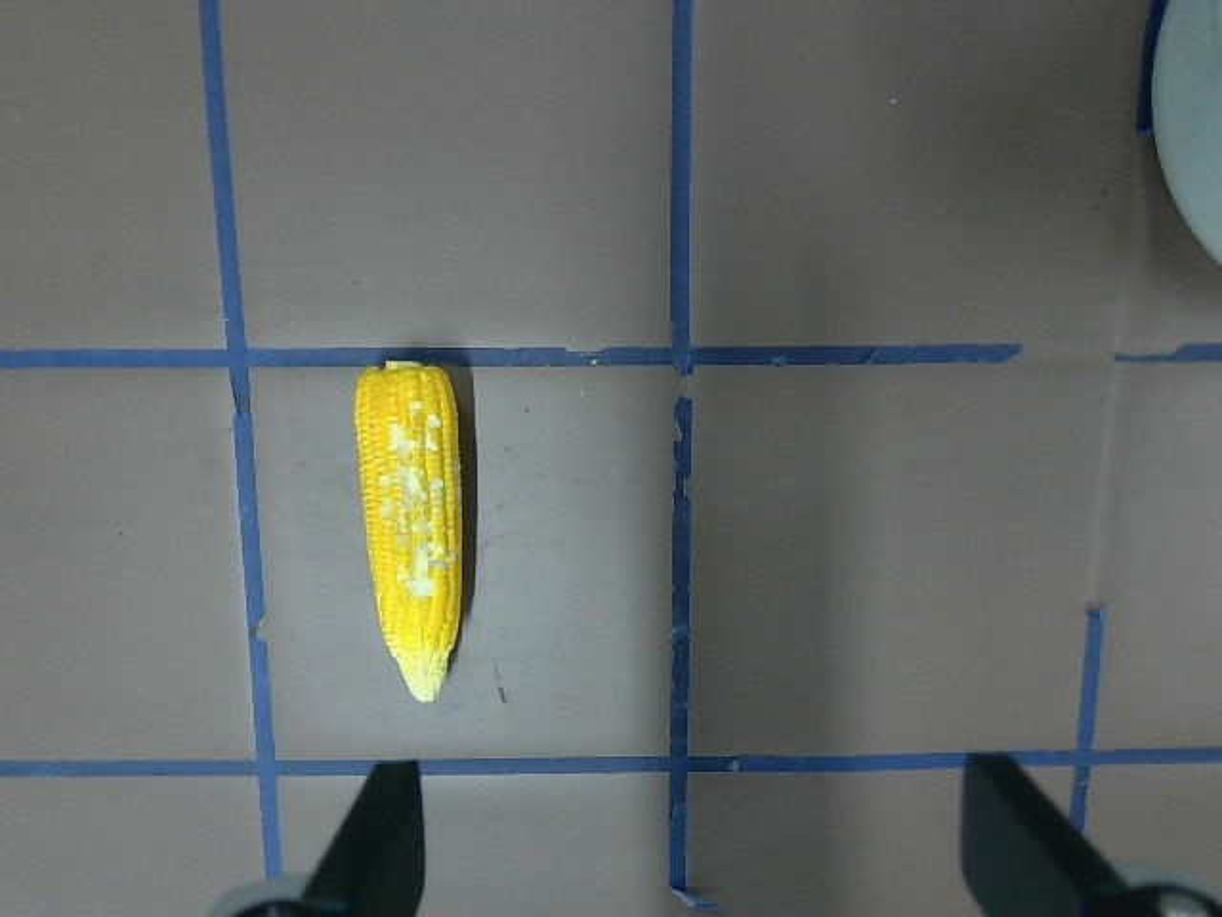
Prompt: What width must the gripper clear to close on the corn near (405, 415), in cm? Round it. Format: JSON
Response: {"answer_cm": 5}

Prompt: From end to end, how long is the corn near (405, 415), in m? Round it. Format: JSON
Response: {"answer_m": 0.18}

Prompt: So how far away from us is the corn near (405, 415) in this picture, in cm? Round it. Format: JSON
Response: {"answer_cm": 43}

